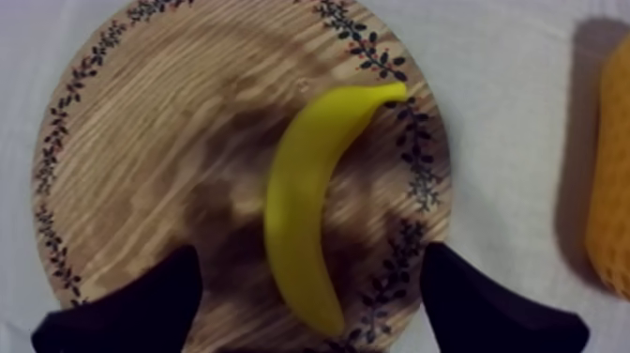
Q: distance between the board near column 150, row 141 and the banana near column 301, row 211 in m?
0.118

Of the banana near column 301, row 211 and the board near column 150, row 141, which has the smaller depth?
banana

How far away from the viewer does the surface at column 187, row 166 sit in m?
0.219

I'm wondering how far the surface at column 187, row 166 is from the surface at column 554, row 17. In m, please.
0.291

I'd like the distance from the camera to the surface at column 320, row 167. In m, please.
0.189

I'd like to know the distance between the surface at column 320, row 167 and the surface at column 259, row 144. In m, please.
0.051

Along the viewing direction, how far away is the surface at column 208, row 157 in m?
0.219

